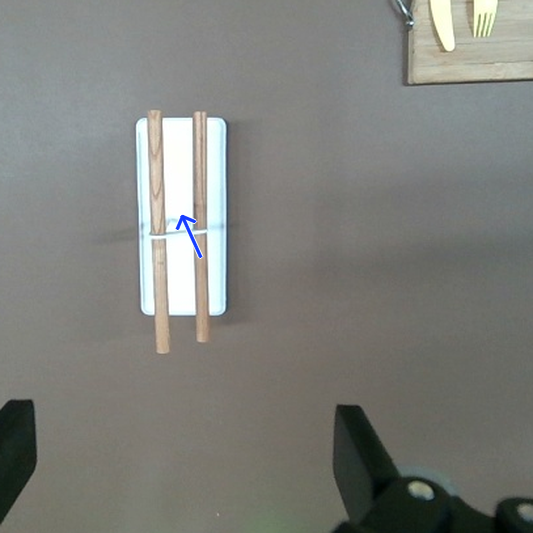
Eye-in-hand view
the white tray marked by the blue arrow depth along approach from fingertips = 44.2 cm
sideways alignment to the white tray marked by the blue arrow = 3.2 cm to the left
